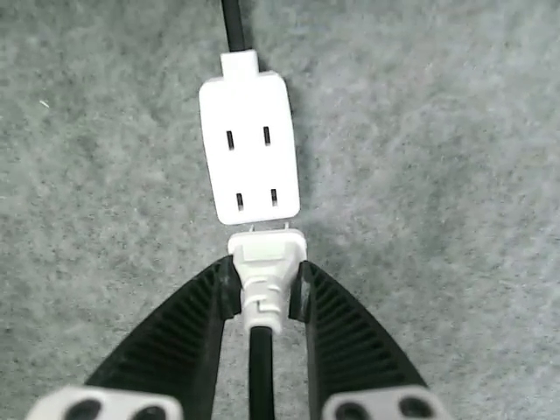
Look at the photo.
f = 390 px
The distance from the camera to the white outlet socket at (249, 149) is 5 inches.
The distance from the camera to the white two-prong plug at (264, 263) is 5 inches.
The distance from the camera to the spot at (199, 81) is 5 inches.
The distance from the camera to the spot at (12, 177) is 6 inches.
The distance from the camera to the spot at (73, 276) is 7 inches.
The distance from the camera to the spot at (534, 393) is 9 inches.
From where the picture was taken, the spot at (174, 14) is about 5 inches away.
